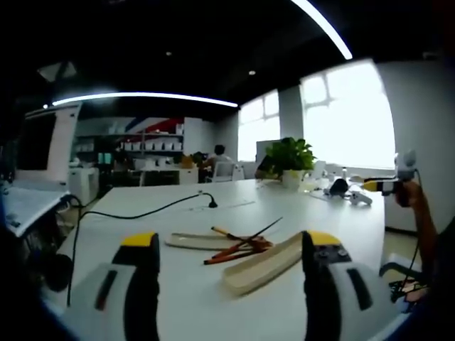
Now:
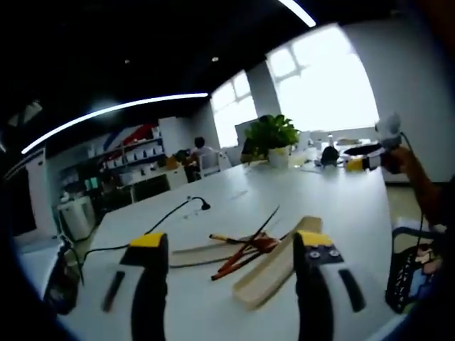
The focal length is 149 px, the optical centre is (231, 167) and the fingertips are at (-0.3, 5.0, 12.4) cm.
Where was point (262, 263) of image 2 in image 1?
[255, 259]
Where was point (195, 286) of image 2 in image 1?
[187, 266]
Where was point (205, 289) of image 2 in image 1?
[196, 270]
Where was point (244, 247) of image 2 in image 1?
[241, 244]
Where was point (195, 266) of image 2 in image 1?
[192, 250]
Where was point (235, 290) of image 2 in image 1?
[225, 276]
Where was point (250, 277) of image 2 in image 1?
[242, 268]
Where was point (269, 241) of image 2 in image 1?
[265, 244]
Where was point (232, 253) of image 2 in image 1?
[229, 246]
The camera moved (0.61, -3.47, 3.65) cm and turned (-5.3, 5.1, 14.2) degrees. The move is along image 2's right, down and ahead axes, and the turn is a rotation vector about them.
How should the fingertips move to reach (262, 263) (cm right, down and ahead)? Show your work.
Match in image 1: (255, 259)
Lens distortion: too large to triangulate
Estimated depth ≈ 21.4 cm
Right of the camera ≈ 5.3 cm
Down from the camera ≈ 16.6 cm
Offset = (right, down, depth) - fingertips = (5.3, 16.6, 21.4) - (-0.3, 5.0, 12.4) = (5.6, 11.6, 9.0) cm
If I closed now, would that point be between the fingertips? no
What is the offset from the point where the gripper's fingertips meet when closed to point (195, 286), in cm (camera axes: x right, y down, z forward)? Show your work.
Match in image 1: (187, 266)
Lens distortion: too large to triangulate
Estimated depth ≈ 19.8 cm
Right of the camera ≈ -6.5 cm
Down from the camera ≈ 21.4 cm
Offset = (right, down, depth) - fingertips = (-6.5, 21.4, 19.8) - (-0.3, 5.0, 12.4) = (-6.2, 16.4, 7.4) cm
If I closed now, would that point be between the fingertips? no
